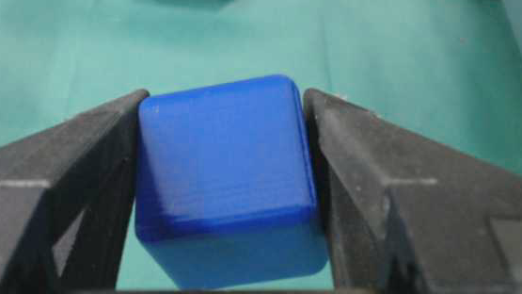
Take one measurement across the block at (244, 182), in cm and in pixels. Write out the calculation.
Actual size ≈ 3.6 cm
Opposite edges: (135, 202), (311, 171)
Apparent size = √((311 − 135)² + (202 − 171)²) = 179 px
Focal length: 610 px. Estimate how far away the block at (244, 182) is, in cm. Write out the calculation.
Depth = focal length × actual size ÷ apparent size = 610 × 3.6 ÷ 179 = 12.3 cm
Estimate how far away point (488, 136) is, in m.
0.562
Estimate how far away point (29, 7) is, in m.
0.567
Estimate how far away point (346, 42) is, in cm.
60.5
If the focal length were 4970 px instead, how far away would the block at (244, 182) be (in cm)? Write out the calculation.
Depth = focal length × actual size ÷ apparent size = 4970 × 3.6 ÷ 179 = 100.0 cm
